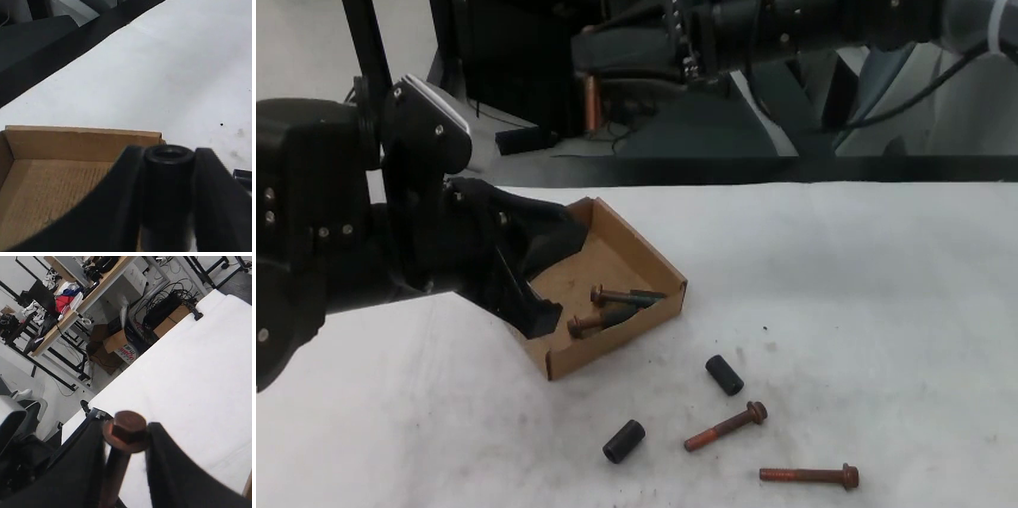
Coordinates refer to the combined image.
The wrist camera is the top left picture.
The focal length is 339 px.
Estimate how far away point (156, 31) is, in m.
0.49
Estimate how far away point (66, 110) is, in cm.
38.1
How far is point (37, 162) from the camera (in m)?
0.33
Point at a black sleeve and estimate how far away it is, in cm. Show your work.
Location: (167, 207)
Edges: (143, 201), (192, 203)
Size in the image = √((192 − 143)² + (203 − 201)²) = 49 px
Real size ≈ 1.6 cm
Distance from the camera = focal length × real size ÷ size in the image = 339 × 1.6 ÷ 49 = 11.1 cm
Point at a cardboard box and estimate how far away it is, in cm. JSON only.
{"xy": [47, 145], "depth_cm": 31.7}
